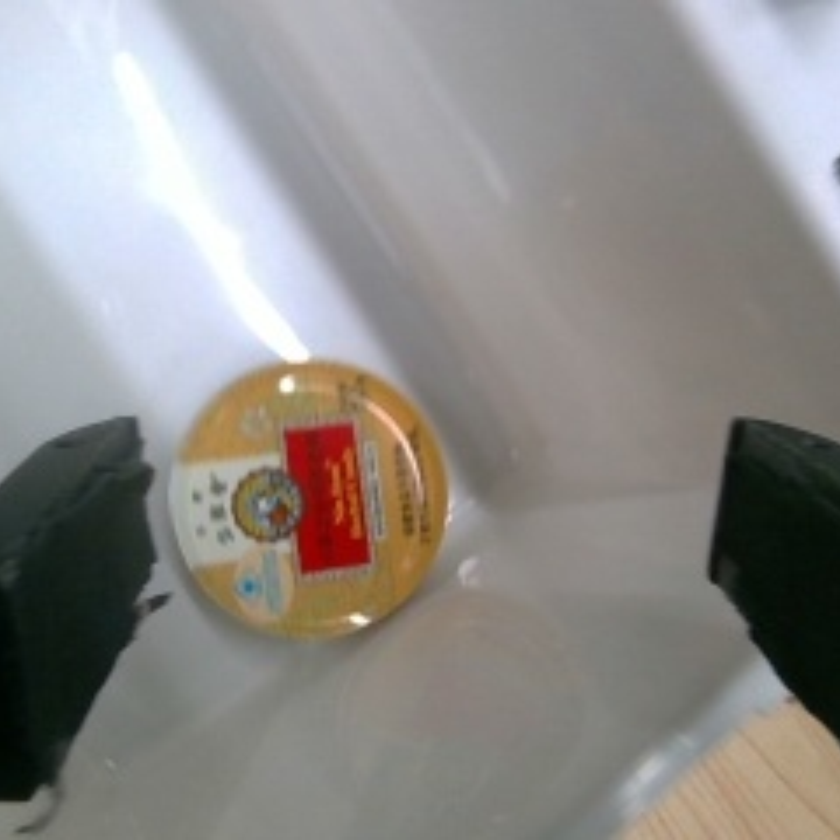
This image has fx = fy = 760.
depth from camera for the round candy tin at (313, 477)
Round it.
roughly 20 centimeters
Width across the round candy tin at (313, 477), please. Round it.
roughly 7 centimeters
